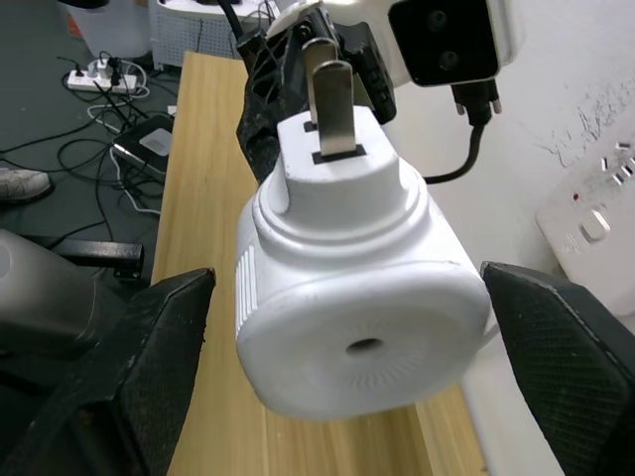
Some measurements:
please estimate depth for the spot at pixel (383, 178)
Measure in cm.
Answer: Roughly 7.5 centimetres from the viewpoint.
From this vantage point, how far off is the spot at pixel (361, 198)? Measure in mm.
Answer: Maybe 75 millimetres.
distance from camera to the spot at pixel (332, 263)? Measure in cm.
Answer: 7.7 centimetres or so.
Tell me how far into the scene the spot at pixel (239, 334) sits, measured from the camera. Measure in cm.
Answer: 8.1 centimetres.
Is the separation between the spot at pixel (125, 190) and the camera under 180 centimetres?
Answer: Yes.
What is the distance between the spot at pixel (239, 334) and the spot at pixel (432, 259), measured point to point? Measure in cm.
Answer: It comes to 4.2 centimetres.
